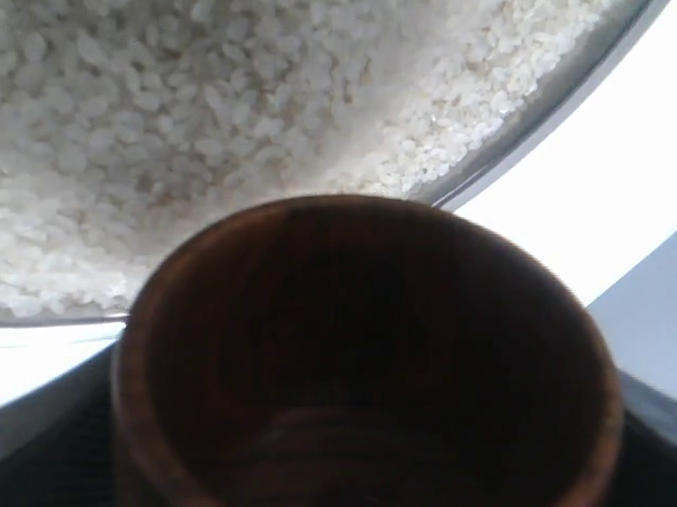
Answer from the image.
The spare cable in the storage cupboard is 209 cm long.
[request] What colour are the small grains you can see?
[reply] The grains are white.
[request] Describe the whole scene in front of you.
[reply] A dark brown, round, hollow object like a cup fills the lower part of the view, close to the camera. Behind it is a container holding many white grains that look like rice. The area to the right is very bright and pale.
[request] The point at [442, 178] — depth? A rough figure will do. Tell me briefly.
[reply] 16 centimetres or so.
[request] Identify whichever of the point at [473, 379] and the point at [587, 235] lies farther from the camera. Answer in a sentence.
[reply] The point at [587, 235] lies farther out.
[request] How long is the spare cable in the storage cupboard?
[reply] 209 cm.
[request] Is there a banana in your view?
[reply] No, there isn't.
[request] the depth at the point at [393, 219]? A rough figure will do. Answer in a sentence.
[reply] It's 11 centimetres away.
